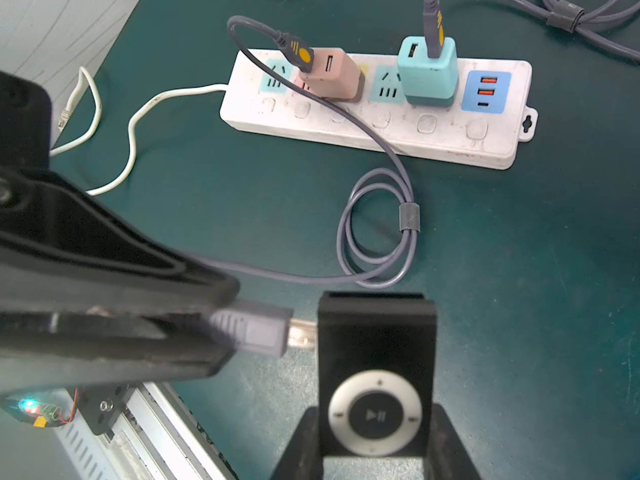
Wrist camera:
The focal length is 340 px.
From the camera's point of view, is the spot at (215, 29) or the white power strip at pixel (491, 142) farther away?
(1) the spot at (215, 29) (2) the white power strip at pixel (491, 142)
1

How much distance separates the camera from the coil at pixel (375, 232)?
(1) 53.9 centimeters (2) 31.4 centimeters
2

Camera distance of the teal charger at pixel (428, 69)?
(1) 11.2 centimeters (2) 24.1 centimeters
2

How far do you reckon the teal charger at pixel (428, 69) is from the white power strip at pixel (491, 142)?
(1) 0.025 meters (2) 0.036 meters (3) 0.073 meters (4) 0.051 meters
3

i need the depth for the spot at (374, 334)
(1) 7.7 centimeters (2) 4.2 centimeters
1

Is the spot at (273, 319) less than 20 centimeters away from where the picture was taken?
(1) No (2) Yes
2

